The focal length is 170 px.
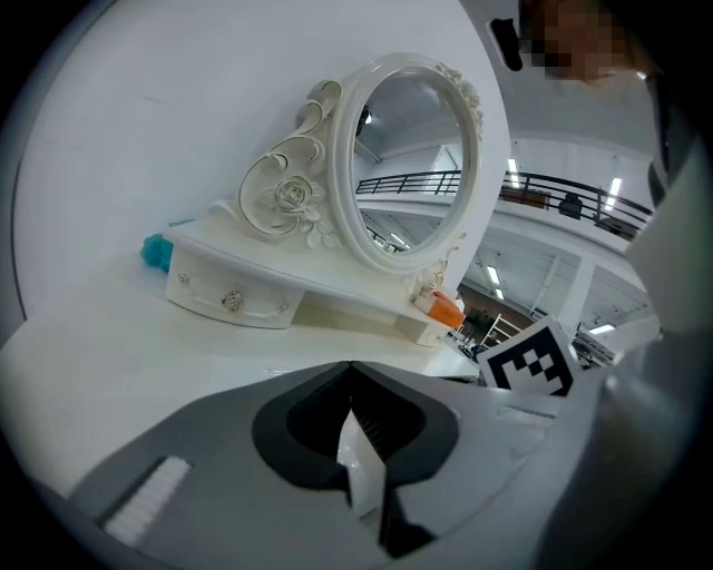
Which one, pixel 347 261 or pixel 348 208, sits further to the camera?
pixel 347 261

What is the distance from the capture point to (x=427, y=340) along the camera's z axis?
484 mm

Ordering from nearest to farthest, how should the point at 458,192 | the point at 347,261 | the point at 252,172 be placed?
the point at 252,172 < the point at 347,261 < the point at 458,192

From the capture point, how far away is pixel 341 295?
0.25 m

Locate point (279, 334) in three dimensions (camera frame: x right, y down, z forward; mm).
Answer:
(-103, 72, 223)

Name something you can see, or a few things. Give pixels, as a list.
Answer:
- ornate white oval mirror [407, 168]

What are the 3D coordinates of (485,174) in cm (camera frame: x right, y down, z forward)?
(53.7, -44.3, 50.4)

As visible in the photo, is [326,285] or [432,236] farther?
[432,236]

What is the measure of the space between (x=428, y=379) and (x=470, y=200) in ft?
2.17

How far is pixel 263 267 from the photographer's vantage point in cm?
16.8

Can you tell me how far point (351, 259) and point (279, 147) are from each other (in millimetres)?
260

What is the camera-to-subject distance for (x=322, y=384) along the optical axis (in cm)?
7.6

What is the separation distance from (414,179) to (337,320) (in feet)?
17.25

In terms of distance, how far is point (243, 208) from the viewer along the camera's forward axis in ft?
0.76

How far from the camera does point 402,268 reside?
451 mm

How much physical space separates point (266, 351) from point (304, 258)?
19.1cm

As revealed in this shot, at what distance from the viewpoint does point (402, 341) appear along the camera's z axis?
0.45m

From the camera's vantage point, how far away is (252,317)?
195mm
